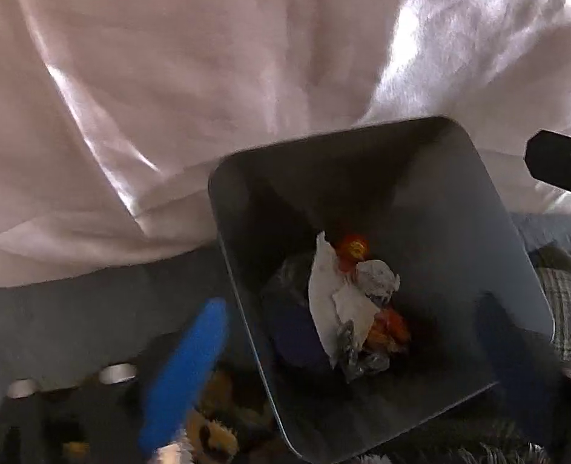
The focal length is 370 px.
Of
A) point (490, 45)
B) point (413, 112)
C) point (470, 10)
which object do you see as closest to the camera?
point (470, 10)

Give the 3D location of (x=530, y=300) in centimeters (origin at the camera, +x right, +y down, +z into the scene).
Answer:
(16.8, 5.3, 21.8)

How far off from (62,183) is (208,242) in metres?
0.14

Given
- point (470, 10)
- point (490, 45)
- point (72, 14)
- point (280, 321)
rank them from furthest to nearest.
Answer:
point (280, 321), point (490, 45), point (470, 10), point (72, 14)

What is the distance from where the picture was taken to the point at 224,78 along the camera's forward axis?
0.17 meters

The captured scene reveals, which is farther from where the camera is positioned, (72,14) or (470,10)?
(470,10)

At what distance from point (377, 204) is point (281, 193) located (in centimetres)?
11.7

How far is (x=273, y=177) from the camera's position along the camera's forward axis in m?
0.27

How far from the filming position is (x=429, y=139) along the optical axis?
267 millimetres

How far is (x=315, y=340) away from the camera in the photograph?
0.38 m

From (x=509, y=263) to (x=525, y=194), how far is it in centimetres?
14.4

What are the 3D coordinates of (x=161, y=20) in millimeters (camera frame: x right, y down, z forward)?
(-54, -83, 128)

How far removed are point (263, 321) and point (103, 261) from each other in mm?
178

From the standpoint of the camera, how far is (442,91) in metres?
0.20

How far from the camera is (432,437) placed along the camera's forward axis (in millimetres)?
259

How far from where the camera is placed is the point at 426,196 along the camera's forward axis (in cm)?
31.4

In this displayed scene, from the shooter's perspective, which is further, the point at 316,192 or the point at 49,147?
the point at 316,192

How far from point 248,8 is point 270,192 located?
0.17m

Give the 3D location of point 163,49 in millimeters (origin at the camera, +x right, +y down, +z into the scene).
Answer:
(-56, -76, 142)

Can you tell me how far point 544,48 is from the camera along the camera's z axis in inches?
6.12

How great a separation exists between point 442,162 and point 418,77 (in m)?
0.11

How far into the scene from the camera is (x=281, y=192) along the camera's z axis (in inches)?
11.66
